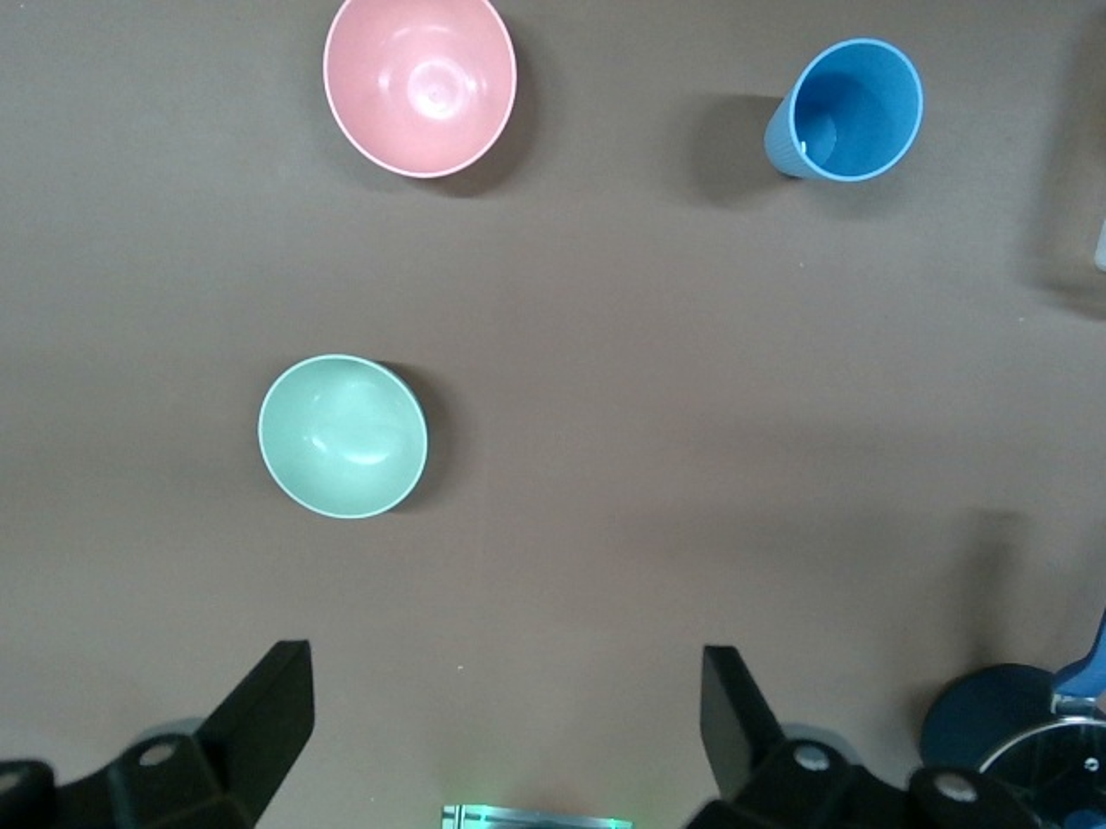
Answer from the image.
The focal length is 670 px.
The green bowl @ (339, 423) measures 132 mm across.
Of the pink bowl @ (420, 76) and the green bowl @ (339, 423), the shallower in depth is the pink bowl.
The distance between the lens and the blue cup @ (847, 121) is 486 mm.
